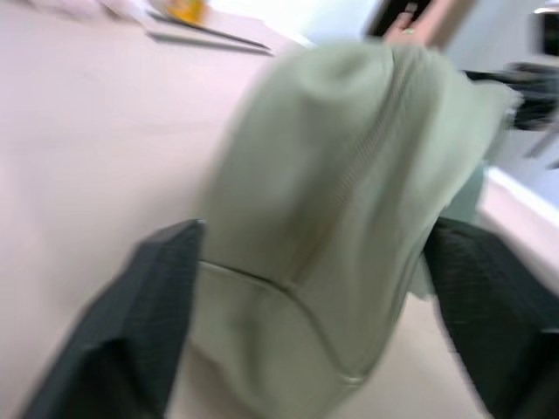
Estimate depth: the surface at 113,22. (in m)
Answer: about 0.447 m
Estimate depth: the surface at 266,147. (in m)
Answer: about 0.107 m
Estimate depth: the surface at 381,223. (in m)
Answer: about 0.098 m
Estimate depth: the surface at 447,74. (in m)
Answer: about 0.107 m
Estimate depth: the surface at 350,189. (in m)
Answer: about 0.103 m
